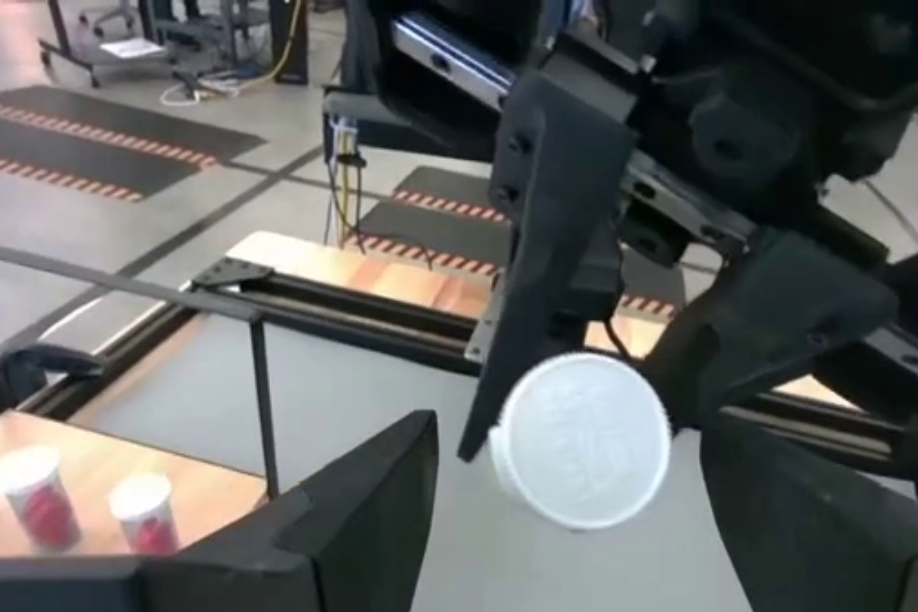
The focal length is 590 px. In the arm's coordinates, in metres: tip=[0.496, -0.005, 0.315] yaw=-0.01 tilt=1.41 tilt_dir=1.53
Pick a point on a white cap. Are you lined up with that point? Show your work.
White cap: at (580, 438)
Spot straight below the gripper: below the image
Offset right in the image ~ -0.003 m
Offset up in the image ~ -0.013 m (as if seen from straight overhead; perspective puts the point's pixel above the landing spot)
Image right, in the arm's axes = (cos(yaw), sin(yaw)) = (cos(-0.01), sin(-0.01)) = (1.000, -0.010)
Image up, in the arm's axes = (-sin(yaw), cos(yaw)) = (0.010, 1.000)
Move = offset right * image right + offset up * image up = -0.003 * (1.000, -0.010) + (-0.013) * (0.010, 1.000) = (-0.003, -0.013) m
Target = tip + move = (0.496, -0.005) + (-0.003, -0.013) = (0.493, -0.018) m
Length of the move = sqrt((-0.003)**2 + (-0.013)**2) = 0.013 m
Lined up (within 0.02 m)? 0.013 < 0.02, so yes
